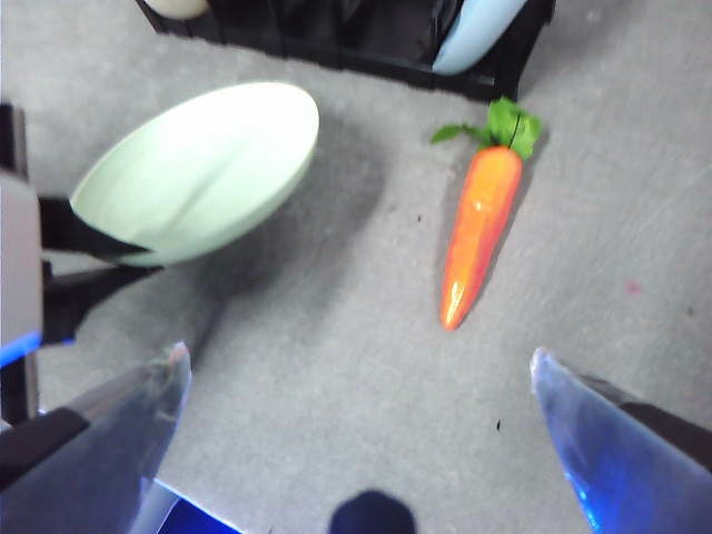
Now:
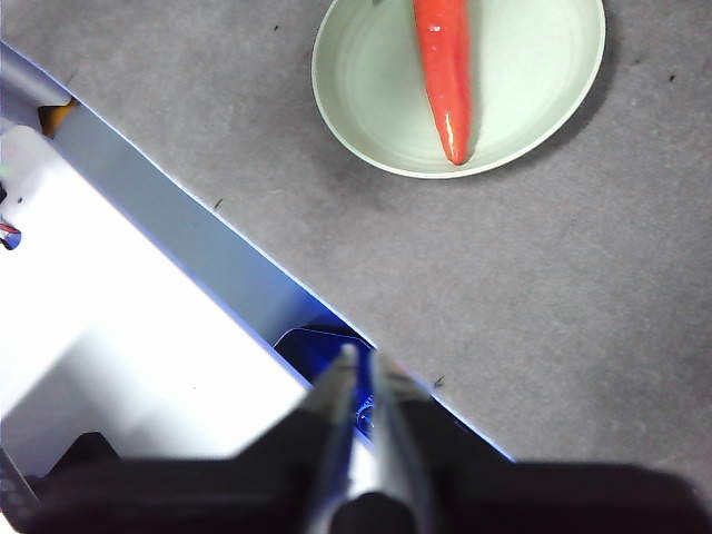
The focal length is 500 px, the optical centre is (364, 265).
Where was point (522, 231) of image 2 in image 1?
[325, 366]
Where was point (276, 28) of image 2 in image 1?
hidden
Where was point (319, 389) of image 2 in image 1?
on the gripper
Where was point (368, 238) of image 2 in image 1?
[189, 401]
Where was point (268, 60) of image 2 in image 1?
hidden
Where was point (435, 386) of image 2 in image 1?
out of view
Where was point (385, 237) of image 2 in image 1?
[205, 396]
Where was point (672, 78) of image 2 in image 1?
[419, 218]
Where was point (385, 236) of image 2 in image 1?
[205, 395]
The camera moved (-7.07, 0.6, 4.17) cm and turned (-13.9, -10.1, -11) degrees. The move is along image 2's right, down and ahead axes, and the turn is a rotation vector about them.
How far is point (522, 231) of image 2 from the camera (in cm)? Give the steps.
In image 1: (325, 366)
Lens distortion: small
Corrected for the turn = (325, 366) rotated by (13.9, 10.1, 11) degrees = (406, 243)
Disparity in x = 406 − 522 = -116 px
Pixels from centre = 406 − 364 = 42 px
Depth = (focal length × move right − pixels from centre × move ahead) ÷ disparity = (500 × (-7.07) − 42 × 4.17) ÷ (-116) = (-3535 − 175.14) ÷ (-116) = -3710.14 ÷ (-116) = 32.0 cm
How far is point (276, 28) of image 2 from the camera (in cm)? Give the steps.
In image 1: hidden, so can't triangulate
Depth ≈ 41.9 cm
